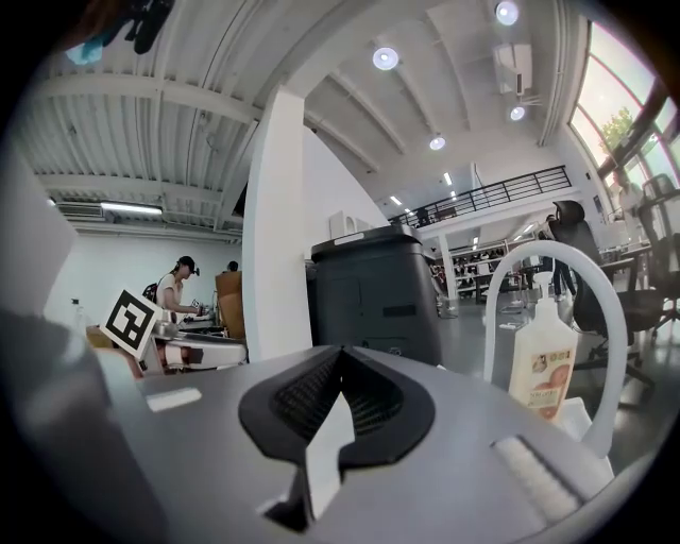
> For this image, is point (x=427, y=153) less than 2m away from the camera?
no
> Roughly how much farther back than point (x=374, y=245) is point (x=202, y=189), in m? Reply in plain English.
1.32m farther.
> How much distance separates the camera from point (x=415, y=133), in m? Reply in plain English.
It's roughly 4.30m from the lens.
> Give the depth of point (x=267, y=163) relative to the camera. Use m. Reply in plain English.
The camera is 0.65m from point (x=267, y=163).
